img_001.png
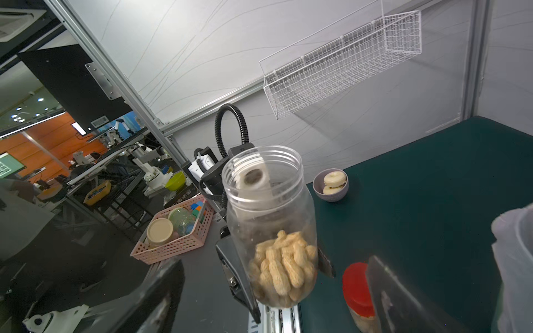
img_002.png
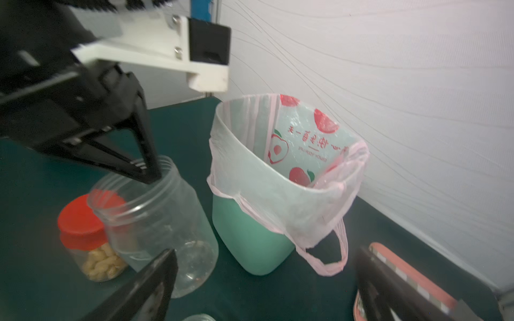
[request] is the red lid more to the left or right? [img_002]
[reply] Left
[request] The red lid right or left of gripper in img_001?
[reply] Right
